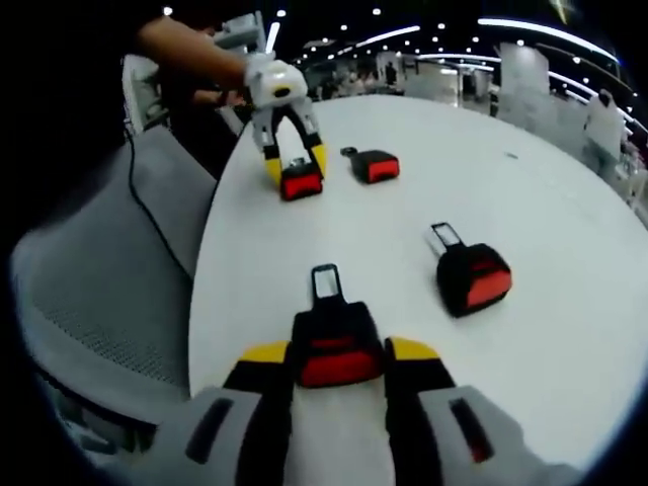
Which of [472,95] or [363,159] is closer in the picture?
[363,159]

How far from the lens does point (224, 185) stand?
0.369 metres

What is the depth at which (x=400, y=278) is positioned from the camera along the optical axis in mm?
162

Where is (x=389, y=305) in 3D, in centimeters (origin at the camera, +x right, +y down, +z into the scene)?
(4.2, 4.1, 14.7)

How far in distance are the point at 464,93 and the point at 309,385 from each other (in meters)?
5.846

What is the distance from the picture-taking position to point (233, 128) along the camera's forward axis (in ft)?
3.065

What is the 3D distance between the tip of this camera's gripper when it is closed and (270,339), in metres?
0.050

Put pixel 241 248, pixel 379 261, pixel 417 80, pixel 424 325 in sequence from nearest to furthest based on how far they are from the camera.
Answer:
pixel 424 325, pixel 379 261, pixel 241 248, pixel 417 80

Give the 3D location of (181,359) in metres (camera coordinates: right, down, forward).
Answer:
(-0.136, 0.102, 0.140)

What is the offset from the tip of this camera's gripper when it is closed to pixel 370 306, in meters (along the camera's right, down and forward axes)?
(0.025, -0.020, 0.024)

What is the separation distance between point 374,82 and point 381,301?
19.956ft

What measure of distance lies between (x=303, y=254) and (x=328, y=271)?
0.133 feet

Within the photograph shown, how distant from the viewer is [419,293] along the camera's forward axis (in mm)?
150

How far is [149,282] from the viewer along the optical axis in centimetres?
15.6

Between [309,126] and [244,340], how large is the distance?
0.283 meters

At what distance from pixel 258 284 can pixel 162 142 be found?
0.356 meters

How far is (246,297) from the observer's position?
17.1 cm

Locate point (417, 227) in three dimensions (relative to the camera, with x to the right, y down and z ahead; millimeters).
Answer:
(87, -21, 201)

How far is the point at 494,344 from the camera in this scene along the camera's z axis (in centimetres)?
10.5

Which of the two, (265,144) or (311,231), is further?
(265,144)

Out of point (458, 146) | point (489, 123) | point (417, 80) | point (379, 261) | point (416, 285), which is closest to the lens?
point (416, 285)

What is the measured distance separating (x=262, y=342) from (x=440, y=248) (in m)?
0.168

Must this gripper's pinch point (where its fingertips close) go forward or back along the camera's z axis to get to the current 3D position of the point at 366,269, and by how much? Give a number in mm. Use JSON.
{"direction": "forward", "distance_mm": 48}

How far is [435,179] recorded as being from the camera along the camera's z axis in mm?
265

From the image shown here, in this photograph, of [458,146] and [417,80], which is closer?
[458,146]

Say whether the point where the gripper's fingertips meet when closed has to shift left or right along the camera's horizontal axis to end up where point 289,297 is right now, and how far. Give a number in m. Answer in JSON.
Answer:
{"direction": "left", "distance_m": 0.037}

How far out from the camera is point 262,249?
212 millimetres
